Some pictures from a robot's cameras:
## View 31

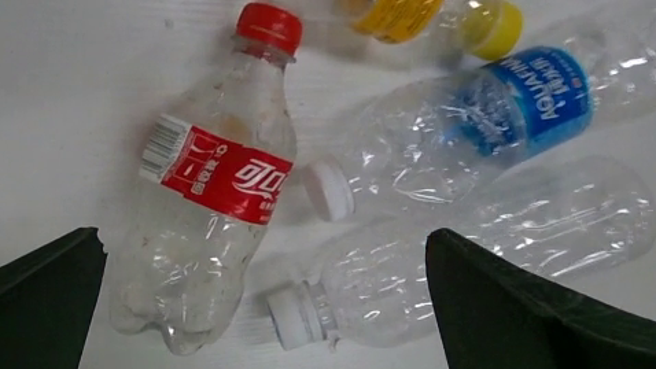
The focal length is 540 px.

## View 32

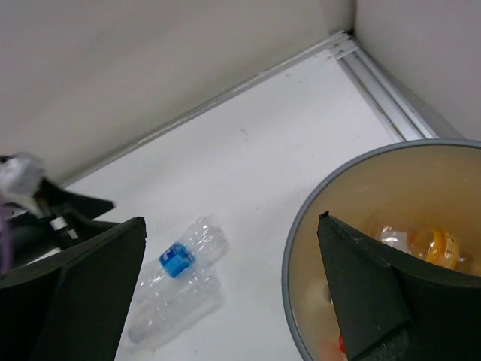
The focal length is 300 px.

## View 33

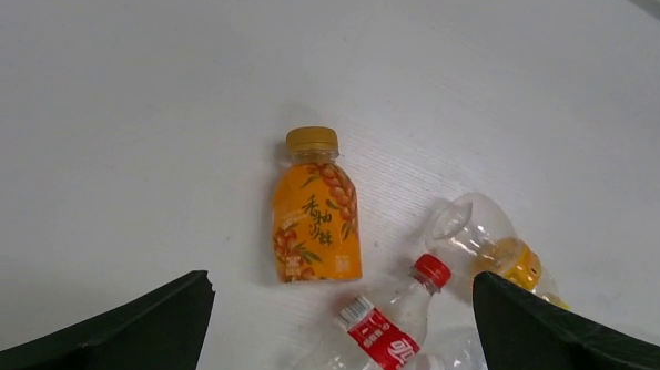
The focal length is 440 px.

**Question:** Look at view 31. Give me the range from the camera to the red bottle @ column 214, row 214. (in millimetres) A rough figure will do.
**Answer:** 228 millimeters.

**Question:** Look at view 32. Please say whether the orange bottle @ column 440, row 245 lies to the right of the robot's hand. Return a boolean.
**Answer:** True

